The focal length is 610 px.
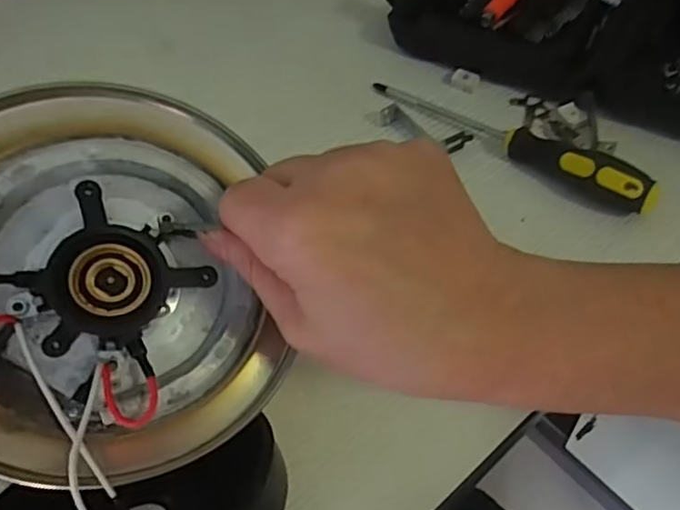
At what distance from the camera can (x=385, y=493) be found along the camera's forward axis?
0.989 ft

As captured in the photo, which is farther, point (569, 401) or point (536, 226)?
point (536, 226)

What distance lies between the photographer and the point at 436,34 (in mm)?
481

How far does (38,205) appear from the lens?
0.241 meters

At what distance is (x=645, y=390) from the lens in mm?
185

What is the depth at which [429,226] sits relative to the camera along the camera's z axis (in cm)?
18.1

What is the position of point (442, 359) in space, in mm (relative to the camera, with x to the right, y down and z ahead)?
(32, 32, 183)

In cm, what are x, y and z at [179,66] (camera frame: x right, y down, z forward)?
(-12.5, -15.0, 51.8)

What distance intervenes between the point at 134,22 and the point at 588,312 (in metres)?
0.503

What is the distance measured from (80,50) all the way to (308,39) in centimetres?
18.3

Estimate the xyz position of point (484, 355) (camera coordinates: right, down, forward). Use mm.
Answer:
(45, 31, 181)

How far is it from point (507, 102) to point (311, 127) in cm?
15.0

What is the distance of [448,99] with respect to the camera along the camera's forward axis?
1.514 feet

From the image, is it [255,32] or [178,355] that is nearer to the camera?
[178,355]

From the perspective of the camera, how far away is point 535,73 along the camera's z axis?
0.456m

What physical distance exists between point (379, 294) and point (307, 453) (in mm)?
170

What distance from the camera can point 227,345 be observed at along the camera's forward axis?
24.7cm

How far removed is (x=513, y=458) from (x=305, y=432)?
761 millimetres

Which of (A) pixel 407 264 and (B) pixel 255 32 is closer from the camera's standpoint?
(A) pixel 407 264

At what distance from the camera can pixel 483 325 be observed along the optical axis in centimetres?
18.0

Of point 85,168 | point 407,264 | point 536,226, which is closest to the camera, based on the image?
point 407,264

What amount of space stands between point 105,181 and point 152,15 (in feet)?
1.233

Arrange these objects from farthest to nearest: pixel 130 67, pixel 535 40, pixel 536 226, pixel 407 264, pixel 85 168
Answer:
pixel 130 67 > pixel 535 40 > pixel 536 226 > pixel 85 168 > pixel 407 264
